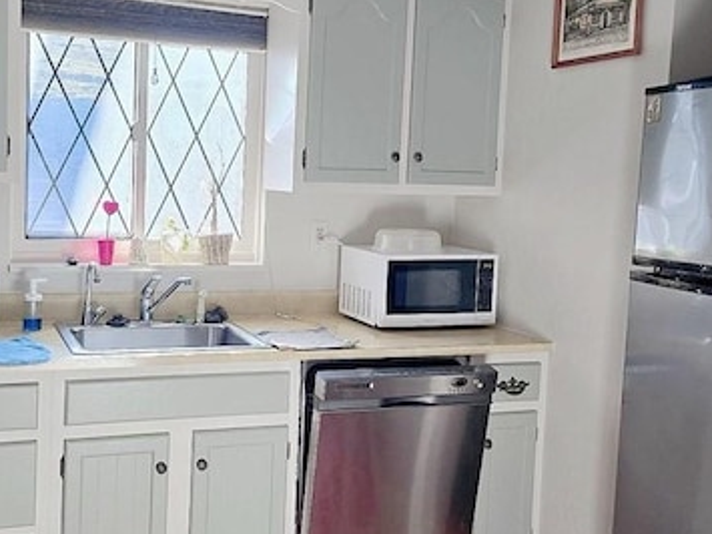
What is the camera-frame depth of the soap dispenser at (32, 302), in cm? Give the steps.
Edge pixels: (34, 278), (32, 332)
Physical size across the line of sight: about 18.3 cm
Size in pixels = sqrt((34 - 32)^2 + (332 - 278)^2) = 54 px
Focal length: about 850 px
Distance from the camera = focal length * physical size / size in pixels = 850 * 18.3 / 54 = 288.1 cm
